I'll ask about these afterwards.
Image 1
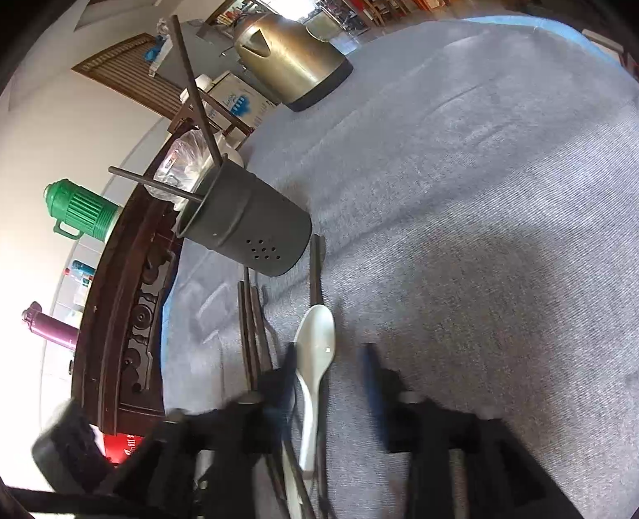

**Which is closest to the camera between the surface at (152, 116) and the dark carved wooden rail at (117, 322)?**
the dark carved wooden rail at (117, 322)

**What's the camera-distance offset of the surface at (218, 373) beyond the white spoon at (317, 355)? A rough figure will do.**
~3 inches

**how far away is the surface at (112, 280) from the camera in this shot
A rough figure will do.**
~17 inches

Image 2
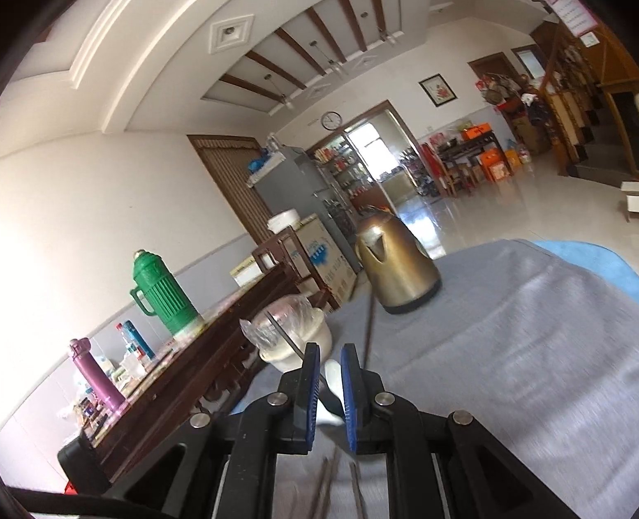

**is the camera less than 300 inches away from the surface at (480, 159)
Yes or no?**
yes

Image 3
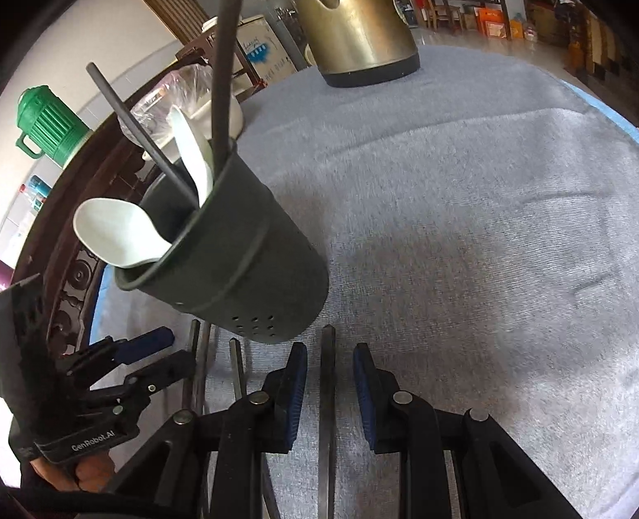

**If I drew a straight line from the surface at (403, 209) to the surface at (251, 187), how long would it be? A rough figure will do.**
~4 inches

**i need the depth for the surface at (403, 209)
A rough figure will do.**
~6 inches

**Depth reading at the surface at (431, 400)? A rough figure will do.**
~4 inches

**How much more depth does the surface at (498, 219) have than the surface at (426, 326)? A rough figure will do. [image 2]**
~60 inches

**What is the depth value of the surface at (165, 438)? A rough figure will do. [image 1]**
~2 inches

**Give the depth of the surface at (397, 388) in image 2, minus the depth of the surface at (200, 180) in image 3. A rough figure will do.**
9 inches

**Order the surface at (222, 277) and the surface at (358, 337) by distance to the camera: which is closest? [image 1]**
the surface at (358, 337)

